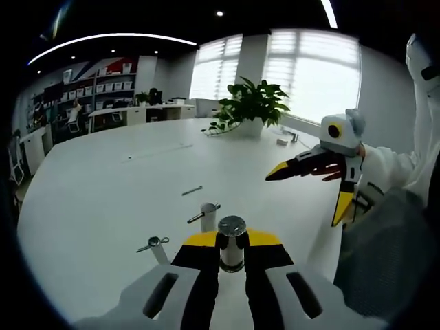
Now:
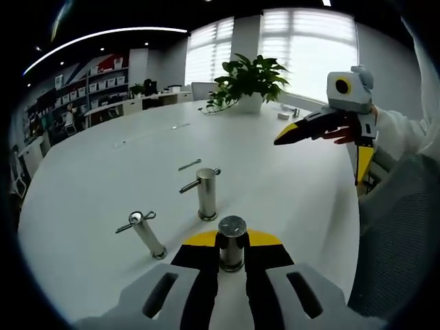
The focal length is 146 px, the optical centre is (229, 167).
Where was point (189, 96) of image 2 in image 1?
[192, 110]
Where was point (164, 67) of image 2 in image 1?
[171, 77]
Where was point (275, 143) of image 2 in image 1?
[266, 179]
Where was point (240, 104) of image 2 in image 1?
[242, 128]
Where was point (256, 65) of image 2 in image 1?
[259, 89]
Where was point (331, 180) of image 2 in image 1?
[319, 210]
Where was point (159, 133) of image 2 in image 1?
[163, 152]
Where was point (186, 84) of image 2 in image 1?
[191, 98]
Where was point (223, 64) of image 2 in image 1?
[228, 86]
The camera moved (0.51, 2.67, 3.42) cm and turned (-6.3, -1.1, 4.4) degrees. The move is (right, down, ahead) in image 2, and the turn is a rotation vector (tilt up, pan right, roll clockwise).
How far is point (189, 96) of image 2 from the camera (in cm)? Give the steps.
In image 1: (192, 110)
Lens distortion: too large to triangulate
Depth by eye ≈ 290.3 cm
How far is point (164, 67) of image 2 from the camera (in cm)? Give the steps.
In image 1: (171, 77)
Lens distortion: too large to triangulate
Depth by eye ≈ 392.8 cm
